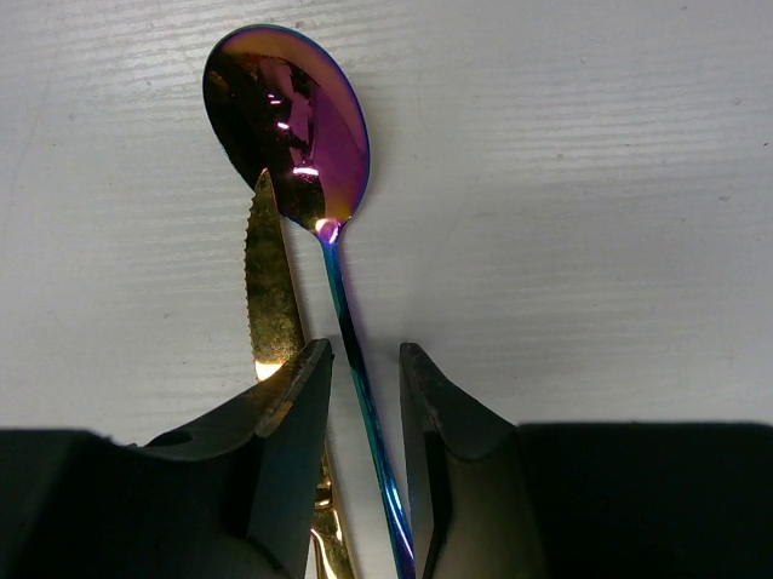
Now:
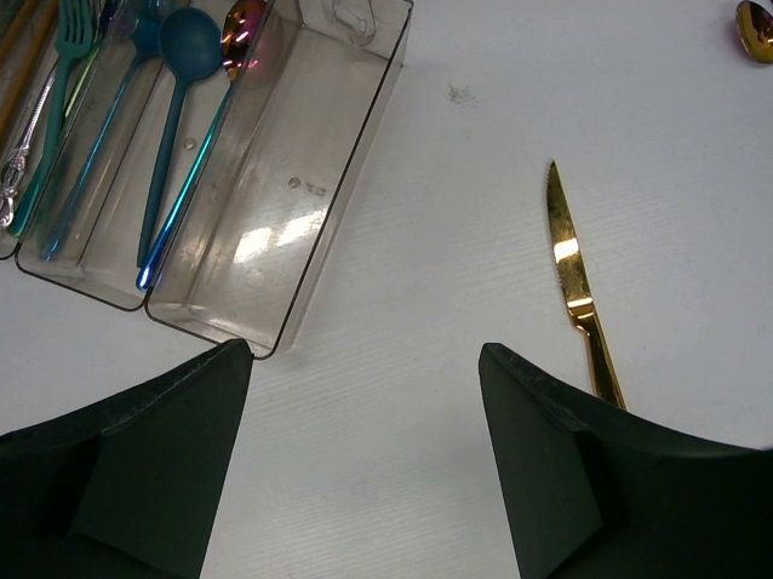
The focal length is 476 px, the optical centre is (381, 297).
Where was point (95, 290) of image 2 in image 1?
out of view
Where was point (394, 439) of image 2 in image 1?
out of view
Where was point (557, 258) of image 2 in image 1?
hidden
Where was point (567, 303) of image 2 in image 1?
hidden
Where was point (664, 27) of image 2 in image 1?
out of view
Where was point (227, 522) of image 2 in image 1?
out of view
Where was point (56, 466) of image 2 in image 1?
on the gripper
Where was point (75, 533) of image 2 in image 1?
on the gripper
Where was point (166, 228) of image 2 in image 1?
out of view
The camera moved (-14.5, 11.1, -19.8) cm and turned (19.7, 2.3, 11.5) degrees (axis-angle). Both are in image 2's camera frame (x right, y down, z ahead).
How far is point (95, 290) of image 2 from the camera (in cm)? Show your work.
Match in image 1: out of view, so can't triangulate
Estimated depth ~ 31.9 cm
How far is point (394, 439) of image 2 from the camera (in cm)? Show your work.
Match in image 1: out of view, so can't triangulate
Estimated depth ~ 32.2 cm
